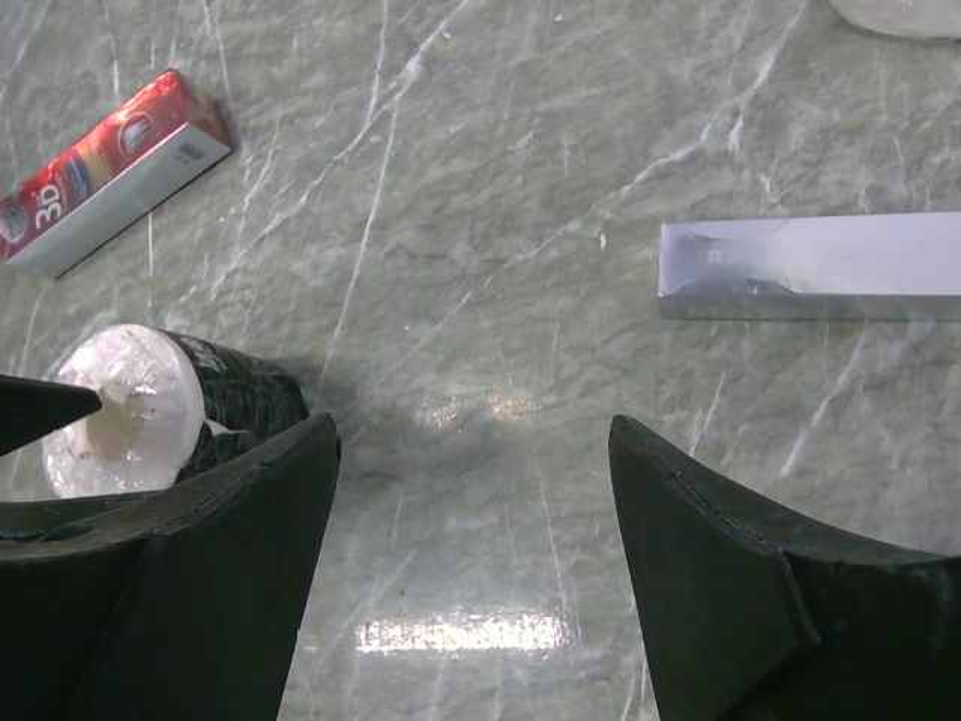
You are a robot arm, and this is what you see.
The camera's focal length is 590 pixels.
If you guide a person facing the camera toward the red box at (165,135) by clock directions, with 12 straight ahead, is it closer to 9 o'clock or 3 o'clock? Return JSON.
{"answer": "3 o'clock"}
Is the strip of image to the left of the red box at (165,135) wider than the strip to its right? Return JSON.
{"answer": "no"}
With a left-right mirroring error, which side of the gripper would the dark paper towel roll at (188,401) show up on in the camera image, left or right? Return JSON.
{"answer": "right"}
